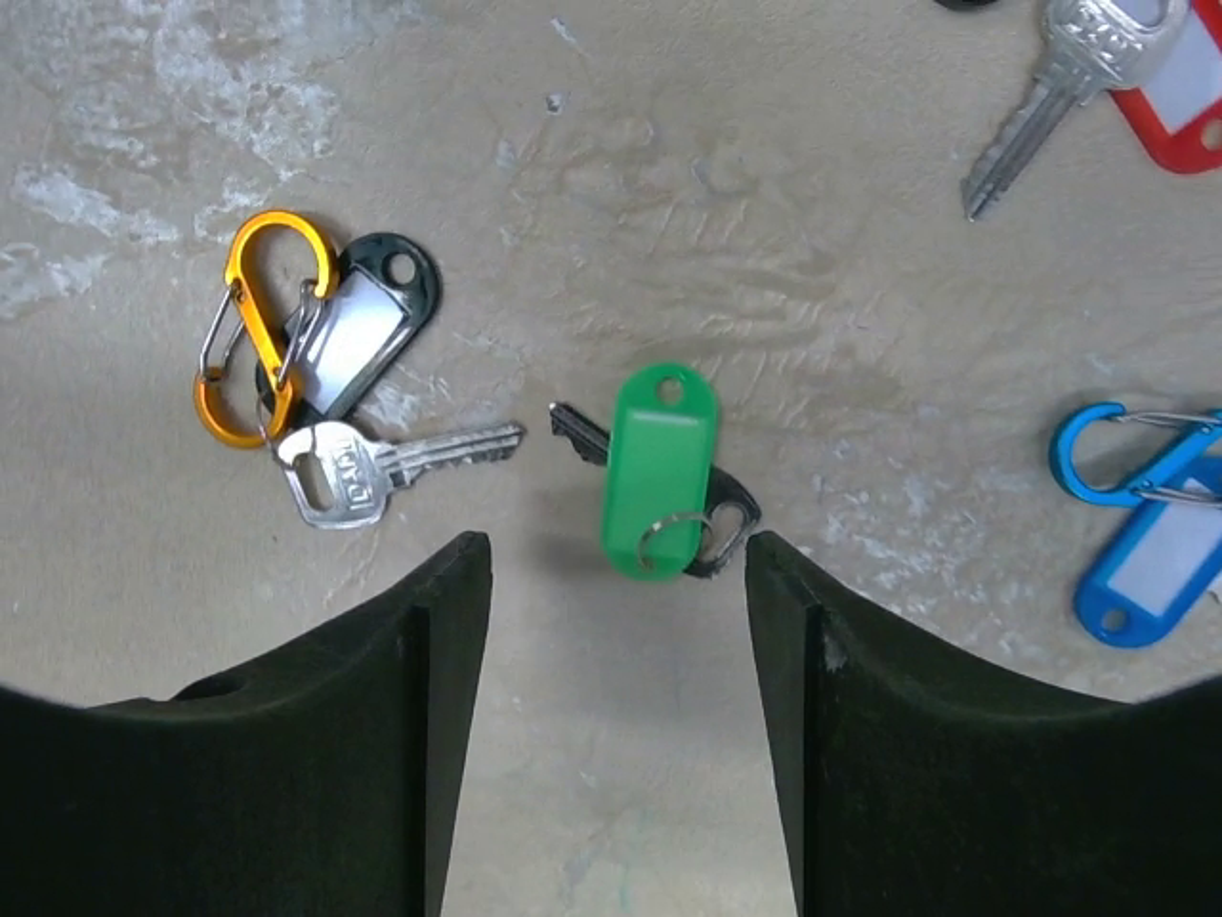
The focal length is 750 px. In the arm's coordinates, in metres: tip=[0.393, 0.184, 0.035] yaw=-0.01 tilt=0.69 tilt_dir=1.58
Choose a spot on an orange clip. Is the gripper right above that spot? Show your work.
Orange clip: pixel (260, 325)
Where the gripper would land: (620, 526)
Gap right in the image ~ -0.074 m
Gap up in the image ~ 0.044 m
Image right, in the arm's axes = (cos(yaw), sin(yaw)) = (cos(-0.01), sin(-0.01)) = (1.000, -0.010)
Image up, in the arm's axes = (-sin(yaw), cos(yaw)) = (0.010, 1.000)
Move = gap right * image right + gap up * image up = -0.074 * (1.000, -0.010) + 0.044 * (0.010, 1.000) = (-0.074, 0.045) m
Goal = tip + move = (0.393, 0.184) + (-0.074, 0.045) = (0.319, 0.229) m
Length of the move = sqrt((-0.074)**2 + 0.045**2) = 0.087 m
Lined up (within 0.02 m)? 0.087 >= 0.02, so no
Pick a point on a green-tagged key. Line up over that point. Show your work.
Green-tagged key: pixel (663, 430)
Where the gripper would land: (620, 526)
Gap right in the image ~ 0.009 m
Gap up in the image ~ 0.021 m
Image right, in the arm's axes = (cos(yaw), sin(yaw)) = (cos(-0.01), sin(-0.01)) = (1.000, -0.010)
Image up, in the arm's axes = (-sin(yaw), cos(yaw)) = (0.010, 1.000)
Move = gap right * image right + gap up * image up = 0.009 * (1.000, -0.010) + 0.021 * (0.010, 1.000) = (0.009, 0.021) m
Goal = tip + move = (0.393, 0.184) + (0.009, 0.021) = (0.402, 0.205) m
Length of the move = sqrt(0.009**2 + 0.021**2) = 0.023 m
Lined up to begin with (within 0.02 m)? 0.023 >= 0.02, so no
